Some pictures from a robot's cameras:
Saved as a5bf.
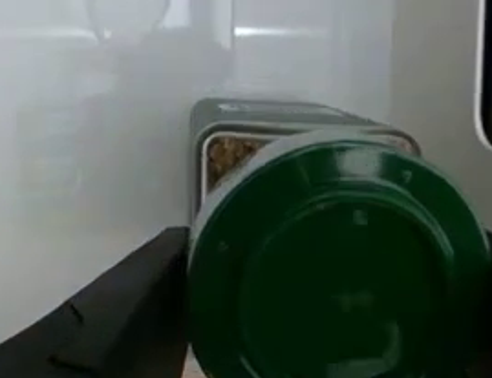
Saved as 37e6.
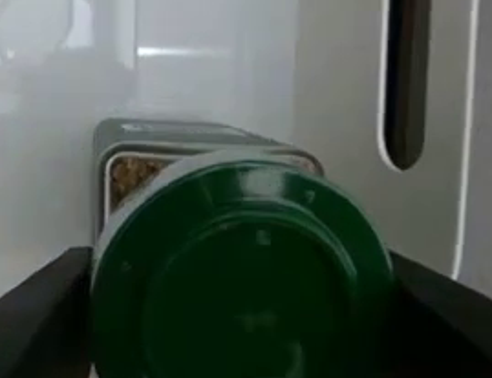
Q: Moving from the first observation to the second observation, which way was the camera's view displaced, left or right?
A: Right.
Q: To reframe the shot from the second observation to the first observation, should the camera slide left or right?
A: Left.
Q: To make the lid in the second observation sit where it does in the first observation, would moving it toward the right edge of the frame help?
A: Yes.
